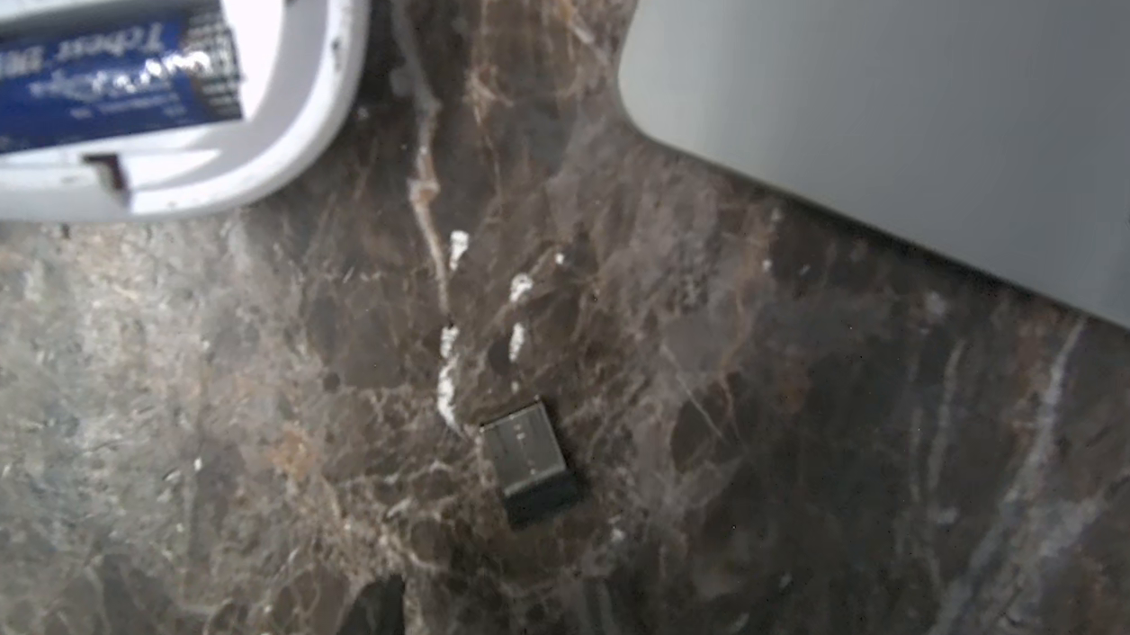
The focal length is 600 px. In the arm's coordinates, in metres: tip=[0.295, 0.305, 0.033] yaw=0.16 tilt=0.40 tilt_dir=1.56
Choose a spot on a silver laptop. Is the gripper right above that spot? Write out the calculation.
Silver laptop: pixel (998, 9)
Spot straight below the gripper: (479, 542)
Offset right in the image ≈ 0.084 m
Offset up in the image ≈ 0.090 m
Image right, in the arm's axes = (cos(yaw), sin(yaw)) = (cos(0.16), sin(0.16)) = (0.987, 0.159)
Image up, in the arm's axes = (-sin(yaw), cos(yaw)) = (-0.159, 0.987)
Move = offset right · image right + offset up · image up = 0.084 · (0.987, 0.159) + 0.090 · (-0.159, 0.987) = (0.069, 0.102) m
Goal = tip + move = (0.295, 0.305) + (0.069, 0.102) = (0.364, 0.407) m
Length of the move = √(0.069² + 0.102²) = 0.123 m
Lined up (within 0.02 m)? 0.123 ≥ 0.02, so no
